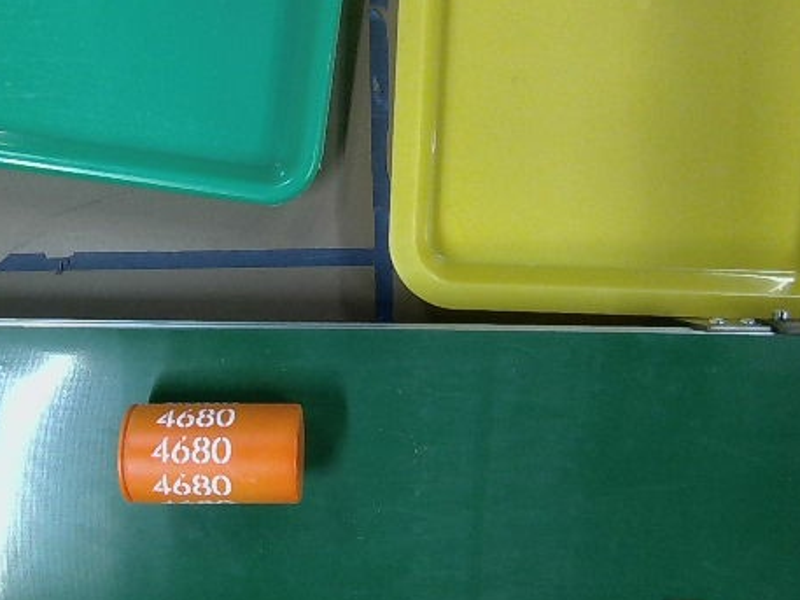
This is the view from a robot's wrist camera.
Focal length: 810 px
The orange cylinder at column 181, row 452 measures four centimetres across.
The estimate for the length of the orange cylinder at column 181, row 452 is eight centimetres.
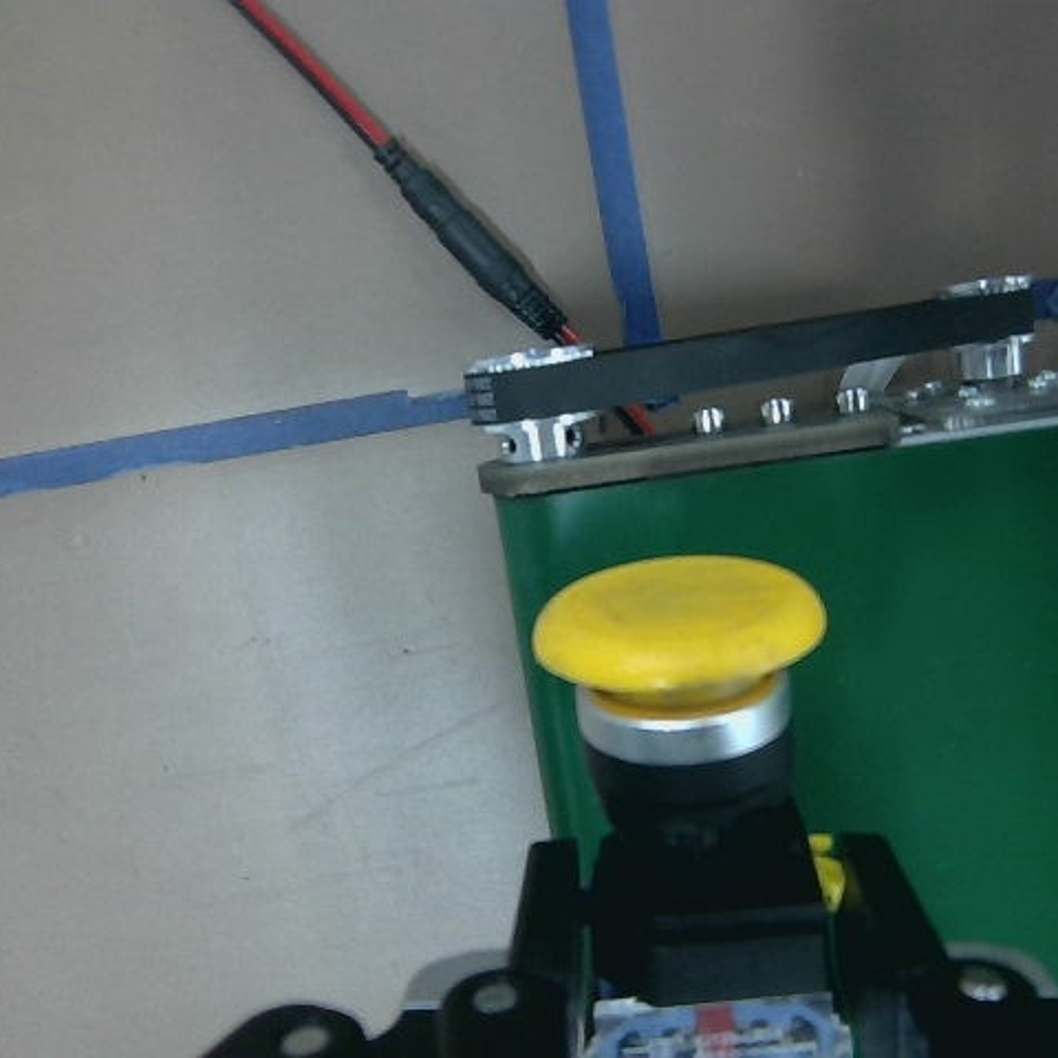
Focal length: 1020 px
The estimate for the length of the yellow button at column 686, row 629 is four centimetres.
